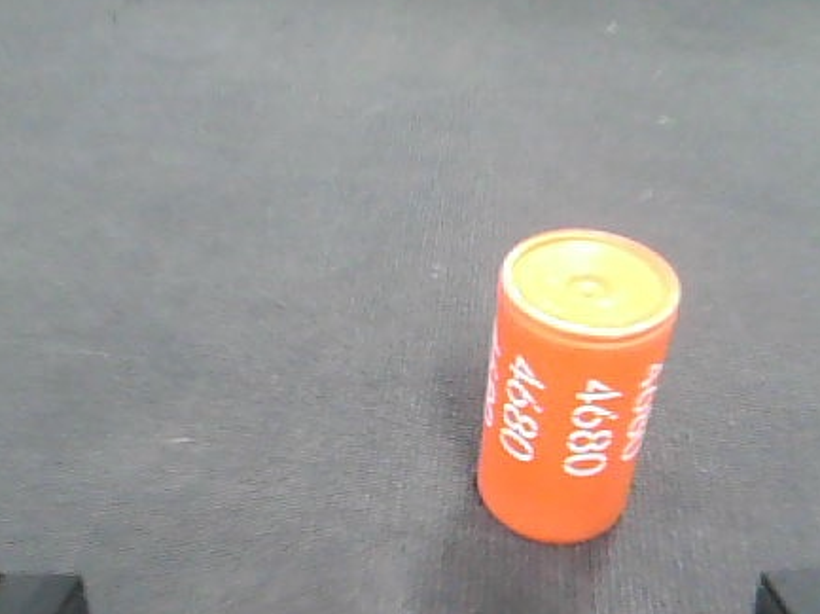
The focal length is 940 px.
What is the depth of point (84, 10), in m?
0.539
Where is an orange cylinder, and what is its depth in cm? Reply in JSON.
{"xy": [586, 298], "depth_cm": 21.9}
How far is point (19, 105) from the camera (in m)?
0.451
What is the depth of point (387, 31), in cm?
53.7
